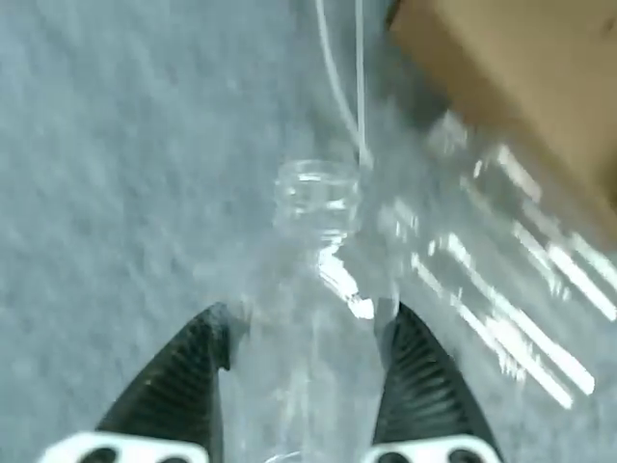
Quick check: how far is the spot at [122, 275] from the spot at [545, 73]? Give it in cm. around 22.9 cm
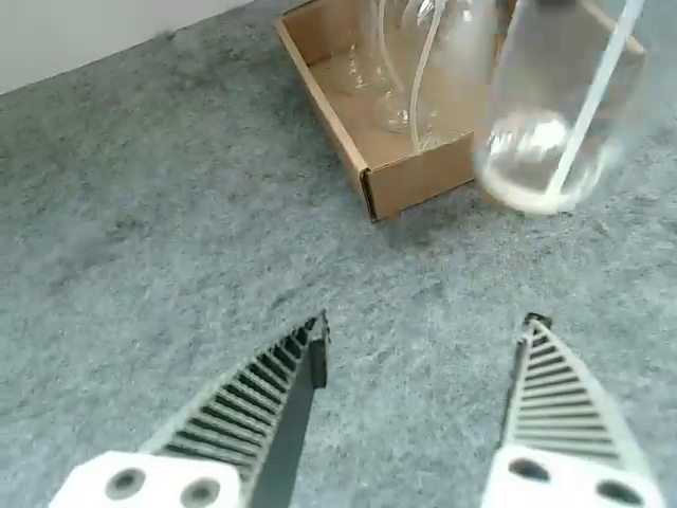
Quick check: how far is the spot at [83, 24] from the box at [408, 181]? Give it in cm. around 31.8 cm
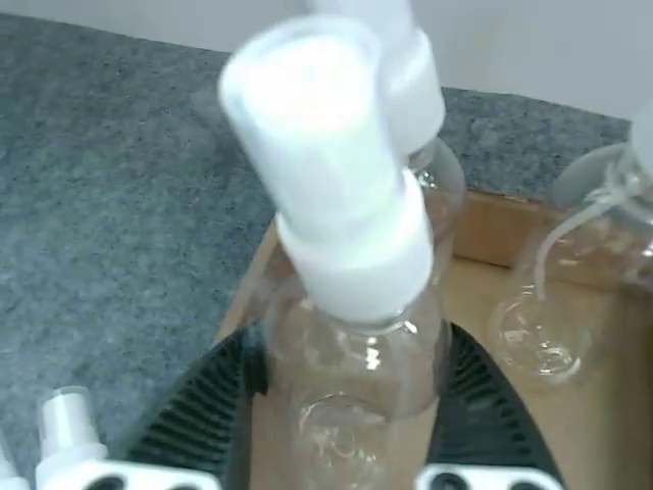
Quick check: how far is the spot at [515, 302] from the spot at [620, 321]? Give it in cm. around 4.1 cm
